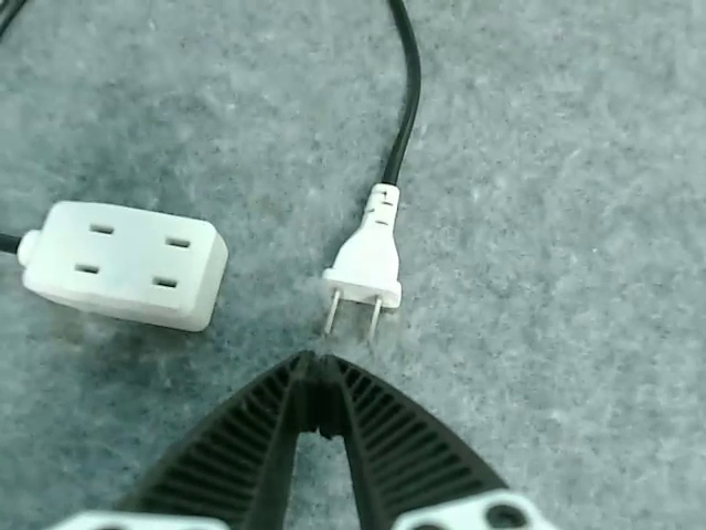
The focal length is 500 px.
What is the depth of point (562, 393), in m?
0.15
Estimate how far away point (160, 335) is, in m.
0.15
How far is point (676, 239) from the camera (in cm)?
16.6
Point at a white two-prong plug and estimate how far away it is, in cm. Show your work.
Location: (361, 276)
Edges: (333, 263), (398, 261)
Apparent size = sqrt((398 - 333)^2 + (263 - 261)^2) = 65 px
Actual size: about 1.9 cm
Depth = focal length * actual size / apparent size = 500 * 1.9 / 65 = 14.6 cm
